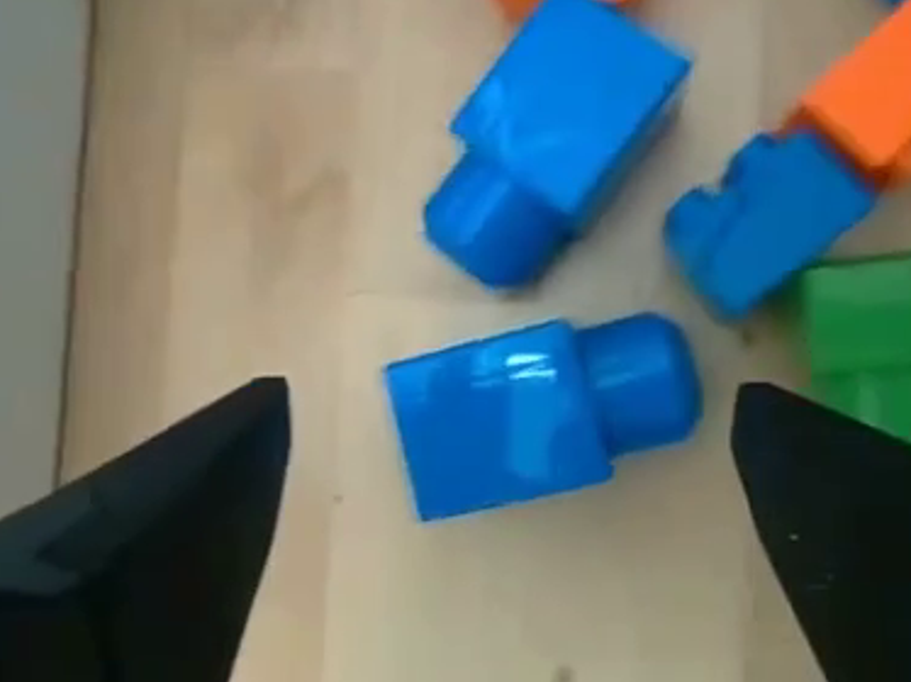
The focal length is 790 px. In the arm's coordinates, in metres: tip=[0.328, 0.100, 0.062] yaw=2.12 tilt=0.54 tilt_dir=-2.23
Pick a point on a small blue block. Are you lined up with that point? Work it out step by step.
Small blue block: pixel (539, 415)
Going straight down, the gripper lands at: (547, 420)
Error right in the image: about -0.001 m
Error up in the image: about 0.001 m
Image right, in the arm's axes = (cos(yaw), sin(yaw)) = (cos(2.12), sin(2.12)) = (-0.522, 0.853)
Image up, in the arm's axes = (-sin(yaw), cos(yaw)) = (-0.853, -0.522)
Move = error right * image right + error up * image up = -0.001 * (-0.522, 0.853) + 0.001 * (-0.853, -0.522) = (0.000, -0.001) m
Target = tip + move = (0.328, 0.100) + (0.000, -0.001) = (0.328, 0.099) m
Distance to move = sqrt(0.000^2 + (-0.001)^2) = 0.001 m
Lined up (within 0.02 m)? 0.001 < 0.02, so yes
